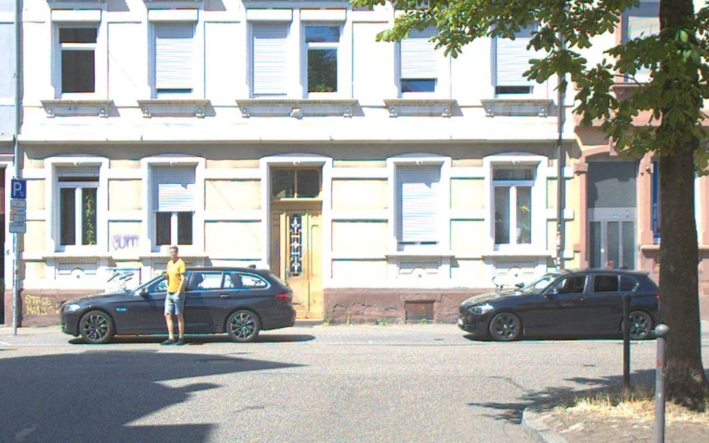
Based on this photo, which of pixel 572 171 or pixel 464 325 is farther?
pixel 572 171

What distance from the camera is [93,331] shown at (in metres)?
22.5

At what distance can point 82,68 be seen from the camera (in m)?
31.5

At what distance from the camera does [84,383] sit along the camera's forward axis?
14.7 m

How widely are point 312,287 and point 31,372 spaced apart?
40.6ft

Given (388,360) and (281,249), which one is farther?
(281,249)

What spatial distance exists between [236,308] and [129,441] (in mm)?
13145

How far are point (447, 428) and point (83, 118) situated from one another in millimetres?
18815

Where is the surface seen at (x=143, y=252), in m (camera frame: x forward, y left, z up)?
(27.51, 5.15, -0.72)

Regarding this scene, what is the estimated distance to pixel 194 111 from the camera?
27725 millimetres

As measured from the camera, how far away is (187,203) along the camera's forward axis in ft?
91.3

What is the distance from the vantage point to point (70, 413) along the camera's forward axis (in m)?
11.8

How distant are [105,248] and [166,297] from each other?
5670 mm

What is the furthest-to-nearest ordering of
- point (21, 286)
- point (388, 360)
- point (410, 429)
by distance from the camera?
point (21, 286)
point (388, 360)
point (410, 429)

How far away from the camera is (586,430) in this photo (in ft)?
31.6

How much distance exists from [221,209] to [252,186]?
913 millimetres

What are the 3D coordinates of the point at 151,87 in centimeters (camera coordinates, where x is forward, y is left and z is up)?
(2771, 498, 312)

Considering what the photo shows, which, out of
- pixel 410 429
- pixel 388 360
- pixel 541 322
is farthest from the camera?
pixel 541 322

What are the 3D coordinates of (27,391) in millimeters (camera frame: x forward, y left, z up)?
(14015, 4124, -2038)

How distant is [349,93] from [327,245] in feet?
11.8

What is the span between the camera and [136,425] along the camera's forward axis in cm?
1085

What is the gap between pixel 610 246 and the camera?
28.6 metres

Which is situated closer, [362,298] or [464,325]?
[464,325]
